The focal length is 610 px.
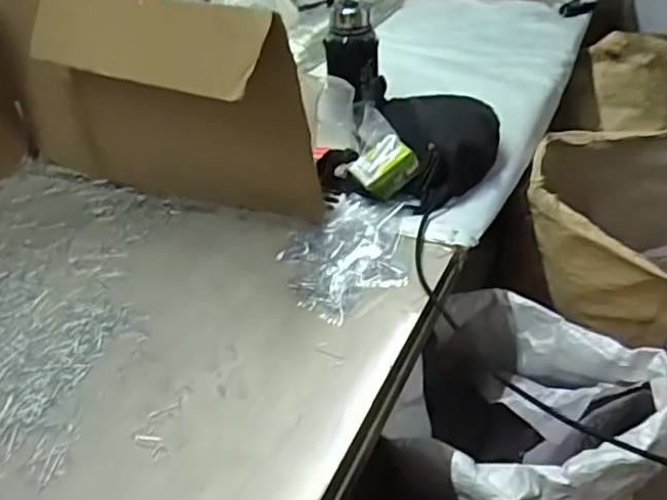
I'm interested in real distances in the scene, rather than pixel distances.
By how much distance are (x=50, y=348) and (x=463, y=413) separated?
2.385 ft

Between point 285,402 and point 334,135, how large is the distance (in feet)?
1.484

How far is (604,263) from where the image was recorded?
0.797m

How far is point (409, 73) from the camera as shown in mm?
1215

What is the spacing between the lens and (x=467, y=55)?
128.0 centimetres

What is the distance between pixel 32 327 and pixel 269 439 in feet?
1.005

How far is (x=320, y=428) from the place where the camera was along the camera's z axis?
490 mm

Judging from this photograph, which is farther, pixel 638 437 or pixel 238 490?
pixel 638 437

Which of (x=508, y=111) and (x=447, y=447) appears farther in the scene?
(x=508, y=111)

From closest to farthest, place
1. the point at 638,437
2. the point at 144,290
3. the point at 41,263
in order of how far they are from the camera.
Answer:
the point at 638,437
the point at 144,290
the point at 41,263

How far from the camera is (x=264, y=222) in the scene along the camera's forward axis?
0.752 meters

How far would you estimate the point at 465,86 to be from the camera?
46.47 inches

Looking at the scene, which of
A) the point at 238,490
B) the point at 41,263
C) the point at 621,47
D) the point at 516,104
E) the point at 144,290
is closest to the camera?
the point at 238,490

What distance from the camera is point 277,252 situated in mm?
696

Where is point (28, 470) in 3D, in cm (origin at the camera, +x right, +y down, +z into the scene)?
(-24.3, 17.6, 48.8)

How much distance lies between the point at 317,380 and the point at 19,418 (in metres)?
0.260

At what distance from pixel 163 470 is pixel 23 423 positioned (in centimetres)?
14.5

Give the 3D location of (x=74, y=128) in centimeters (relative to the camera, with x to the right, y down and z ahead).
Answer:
(-36.6, -17.2, 86.8)

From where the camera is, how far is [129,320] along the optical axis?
628mm

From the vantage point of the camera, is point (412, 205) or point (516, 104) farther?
point (516, 104)

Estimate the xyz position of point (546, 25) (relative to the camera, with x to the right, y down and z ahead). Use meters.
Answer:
(0.519, -0.547, 1.467)

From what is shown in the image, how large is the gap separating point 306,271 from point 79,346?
0.238 meters

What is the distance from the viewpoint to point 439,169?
777 mm
